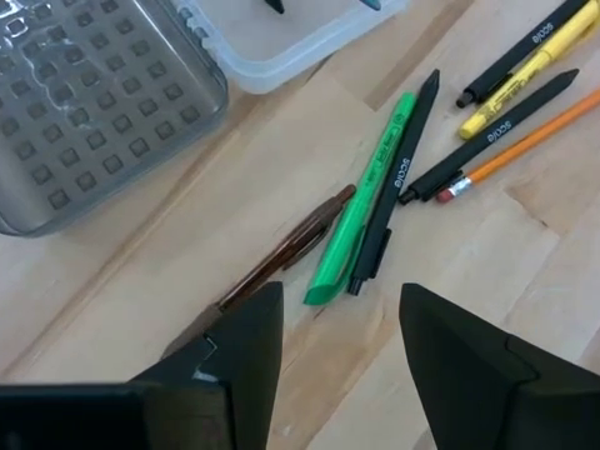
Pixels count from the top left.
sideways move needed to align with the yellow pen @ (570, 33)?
It comes to 15.9cm right.
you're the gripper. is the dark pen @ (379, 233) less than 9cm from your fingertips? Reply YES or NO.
NO
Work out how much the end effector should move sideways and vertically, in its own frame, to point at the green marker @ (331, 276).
The gripper should go 0.3cm right and 4.3cm down.
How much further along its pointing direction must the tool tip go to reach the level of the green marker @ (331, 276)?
Roughly 10.1cm ahead of the tips.
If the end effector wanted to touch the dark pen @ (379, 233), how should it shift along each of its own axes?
Go 3.1cm right, 2.4cm down and 11.7cm forward.
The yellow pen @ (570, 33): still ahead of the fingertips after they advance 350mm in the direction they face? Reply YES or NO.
NO
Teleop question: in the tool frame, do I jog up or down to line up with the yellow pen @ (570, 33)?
It's up.
